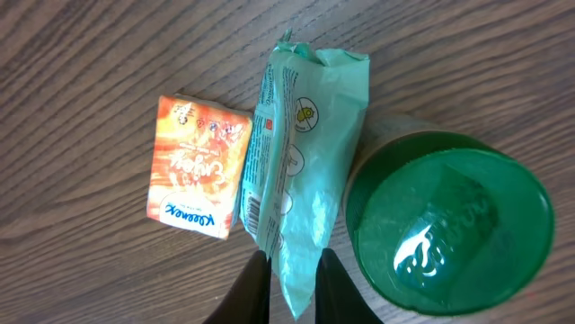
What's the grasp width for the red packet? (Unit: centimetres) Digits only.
5.0

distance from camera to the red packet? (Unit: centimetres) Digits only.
15.6

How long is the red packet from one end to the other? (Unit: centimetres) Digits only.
7.6

